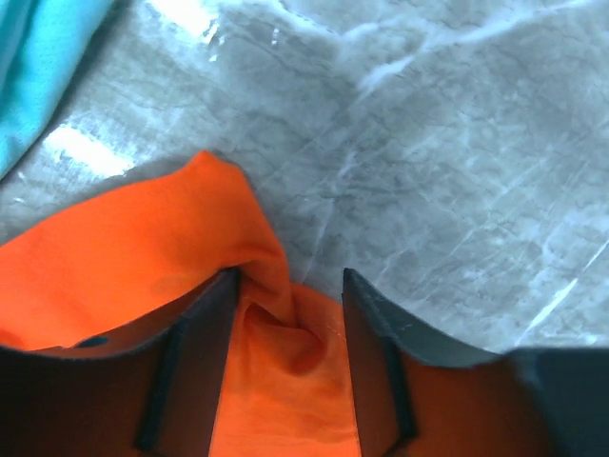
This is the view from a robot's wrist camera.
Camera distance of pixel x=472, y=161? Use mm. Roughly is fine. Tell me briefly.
146 mm, roughly.
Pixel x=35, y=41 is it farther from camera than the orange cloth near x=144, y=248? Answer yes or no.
No.
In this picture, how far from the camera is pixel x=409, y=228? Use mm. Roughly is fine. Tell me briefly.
Estimated at 155 mm.
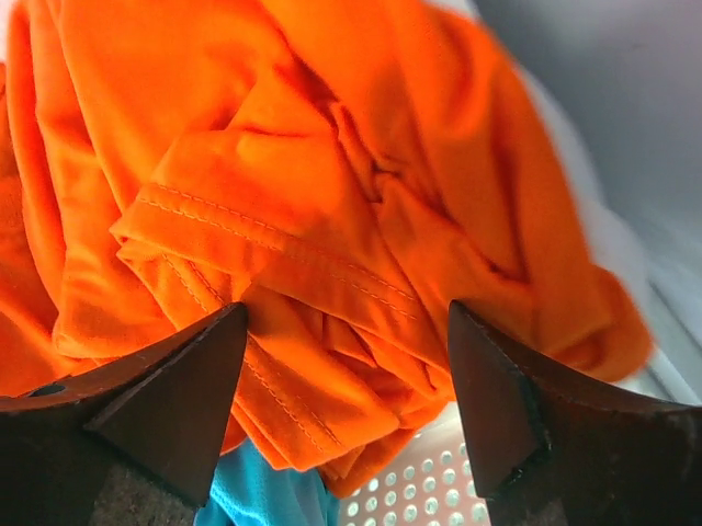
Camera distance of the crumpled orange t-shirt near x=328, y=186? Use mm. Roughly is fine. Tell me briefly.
137 mm, roughly.
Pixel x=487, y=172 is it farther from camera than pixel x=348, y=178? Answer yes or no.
No.
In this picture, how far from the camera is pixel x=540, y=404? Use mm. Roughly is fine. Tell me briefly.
Estimated at 71 mm.
